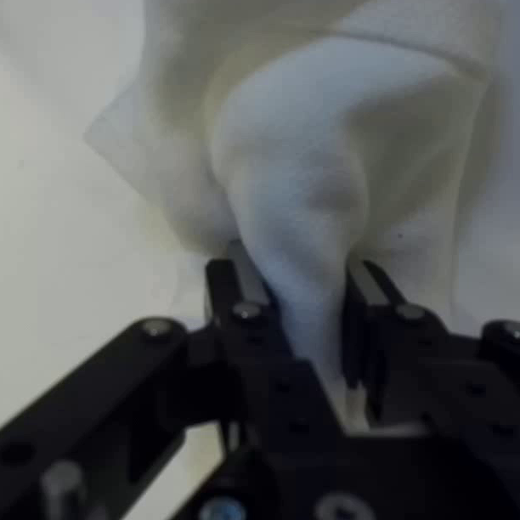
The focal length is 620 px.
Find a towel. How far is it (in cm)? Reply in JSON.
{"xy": [285, 127], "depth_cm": 14.1}
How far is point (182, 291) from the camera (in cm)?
20.9
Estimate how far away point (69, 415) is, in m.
0.10
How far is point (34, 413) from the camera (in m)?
0.10
